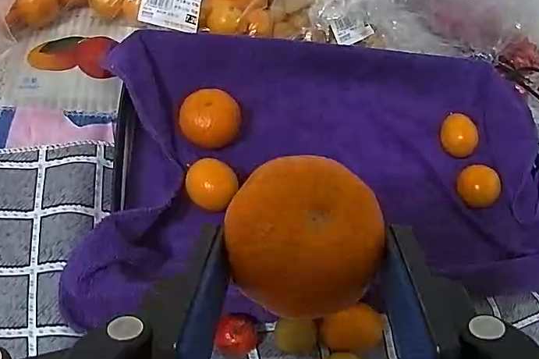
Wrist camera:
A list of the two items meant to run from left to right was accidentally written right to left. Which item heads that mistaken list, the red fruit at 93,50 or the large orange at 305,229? the large orange
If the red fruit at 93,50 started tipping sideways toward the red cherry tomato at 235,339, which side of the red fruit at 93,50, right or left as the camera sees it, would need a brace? right
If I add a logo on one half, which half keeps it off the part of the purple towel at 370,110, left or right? left
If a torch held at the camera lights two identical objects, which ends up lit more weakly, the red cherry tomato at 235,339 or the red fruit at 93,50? the red fruit
